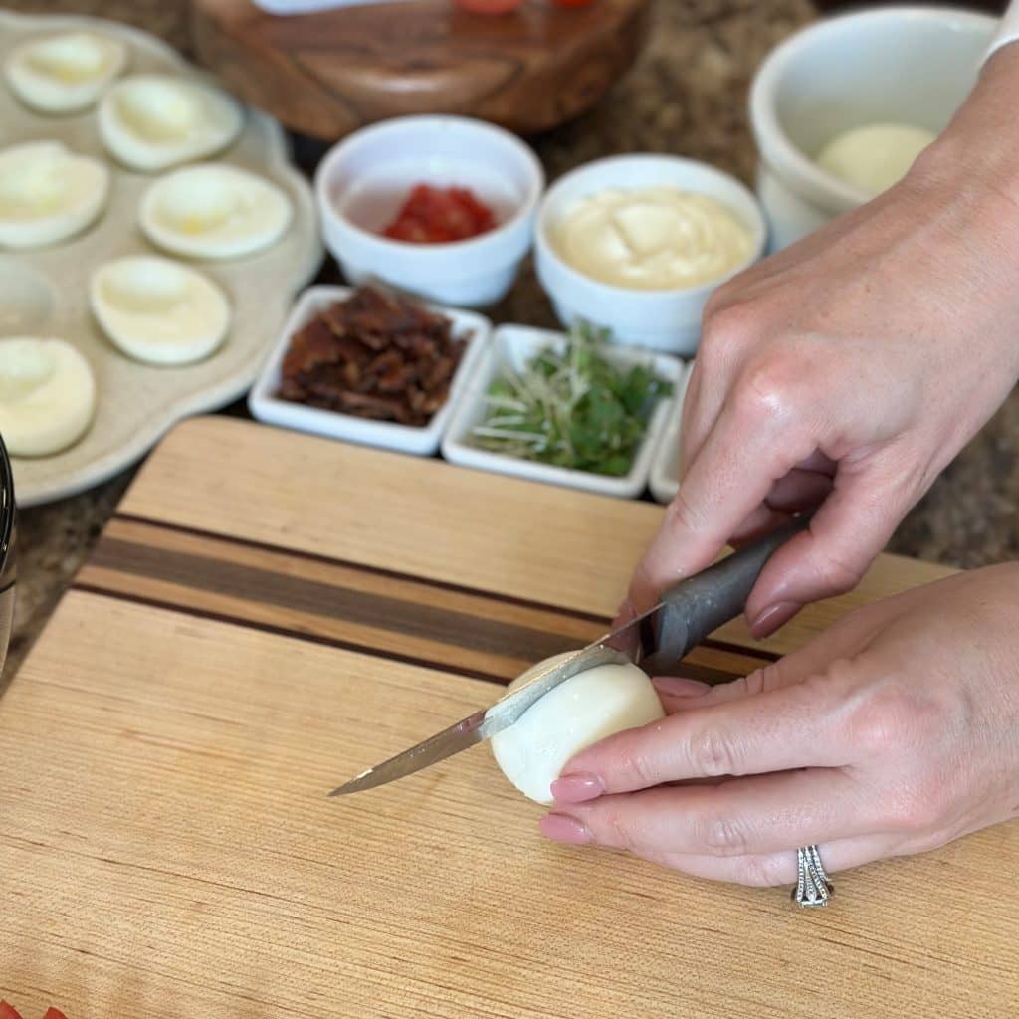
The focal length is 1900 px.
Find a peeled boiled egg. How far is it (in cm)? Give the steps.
Position in the image: (570, 722)
Opposite edges: (502, 767), (646, 676)
Apparent size = sqrt((646 - 502)**2 + (767 - 676)**2) = 170 px
Physical size ~ 5.1 cm
Depth = focal length * physical size / apparent size = 1900 * 5.1 / 170 = 57.0 cm
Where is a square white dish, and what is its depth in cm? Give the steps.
Position in the image: (351, 423)
Opposite edges: (252, 390), (468, 378)
Apparent size = sqrt((468 - 252)**2 + (390 - 378)**2) = 216 px
Physical size ~ 7.8 cm
Depth = focal length * physical size / apparent size = 1900 * 7.8 / 216 = 68.6 cm
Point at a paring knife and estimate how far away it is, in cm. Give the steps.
Position in the image: (619, 645)
Opposite edges: (333, 792), (806, 522)
Apparent size = sqrt((806 - 333)**2 + (792 - 522)**2) = 545 px
Physical size ~ 16.5 cm
Depth = focal length * physical size / apparent size = 1900 * 16.5 / 545 = 57.5 cm
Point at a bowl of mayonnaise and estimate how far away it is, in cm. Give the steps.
Position in the image: (645, 245)
Opposite edges: (537, 267), (763, 220)
Apparent size = sqrt((763 - 537)**2 + (267 - 220)**2) = 231 px
Physical size ~ 8.8 cm
Depth = focal length * physical size / apparent size = 1900 * 8.8 / 231 = 72.4 cm
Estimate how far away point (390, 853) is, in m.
0.570
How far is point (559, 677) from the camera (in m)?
0.566
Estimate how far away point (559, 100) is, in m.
0.772
